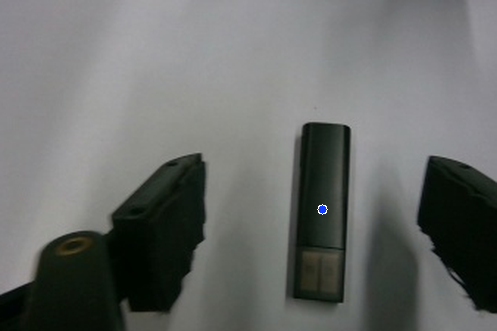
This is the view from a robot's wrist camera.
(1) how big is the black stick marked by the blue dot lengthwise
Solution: 2.3 inches.
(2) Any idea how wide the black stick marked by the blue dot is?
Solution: 0.6 inches.
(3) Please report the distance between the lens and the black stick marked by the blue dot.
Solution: 4.2 inches.
